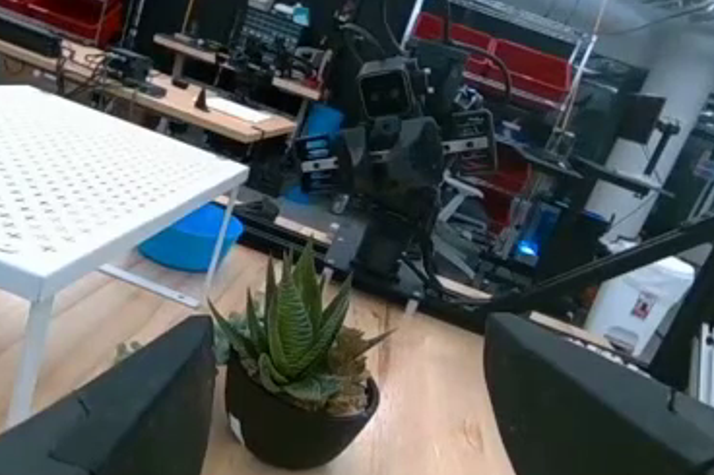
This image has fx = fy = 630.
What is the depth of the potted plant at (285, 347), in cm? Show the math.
Physical span ≈ 10.5 cm
Opposite edges: (247, 299), (354, 435)
Apparent span = √((354 - 247)² + (435 - 299)²) = 173 px
Distance = focal length · physical span / apparent span = 630 · 10.5 / 173 = 38.2 cm
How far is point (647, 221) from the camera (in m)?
3.604
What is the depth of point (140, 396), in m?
0.073
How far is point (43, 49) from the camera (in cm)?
217.7
